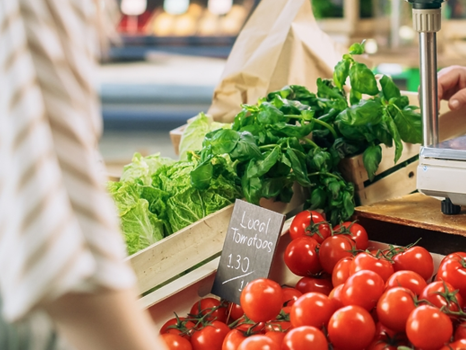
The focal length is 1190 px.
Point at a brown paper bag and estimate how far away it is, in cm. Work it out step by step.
Pixel: (274, 54)
Edges: (209, 114), (313, 16)
Apparent span = √((313 - 209)² + (114 - 16)²) = 143 px
True span ≈ 24.8 cm
Depth = focal length · true span / apparent span = 1190 · 24.8 / 143 = 206.4 cm
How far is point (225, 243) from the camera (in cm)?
169.3
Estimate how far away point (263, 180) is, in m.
1.71
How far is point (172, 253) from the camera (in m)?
1.68
